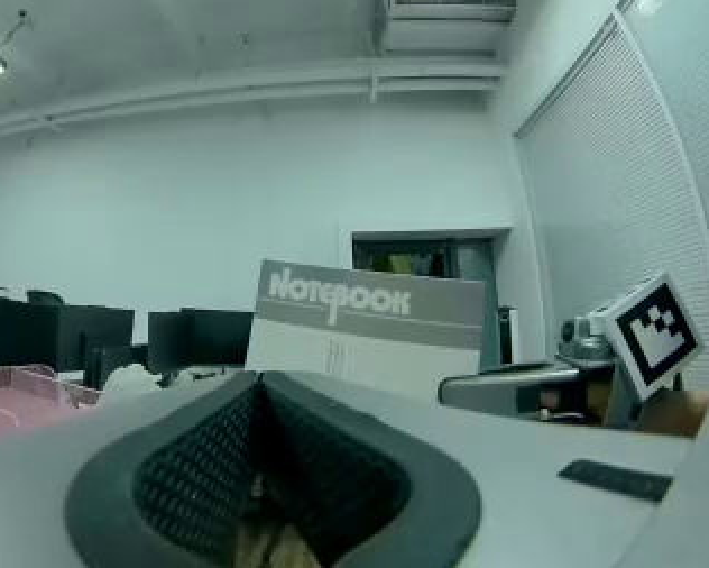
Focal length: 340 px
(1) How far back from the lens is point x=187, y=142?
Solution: Around 242.9 centimeters
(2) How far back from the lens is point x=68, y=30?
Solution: Around 160.0 centimeters
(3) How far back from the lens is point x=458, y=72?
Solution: Around 223.2 centimeters
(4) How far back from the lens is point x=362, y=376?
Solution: Around 28.4 centimeters
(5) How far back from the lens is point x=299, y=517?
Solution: Around 9.6 centimeters
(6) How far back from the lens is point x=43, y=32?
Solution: Around 151.2 centimeters
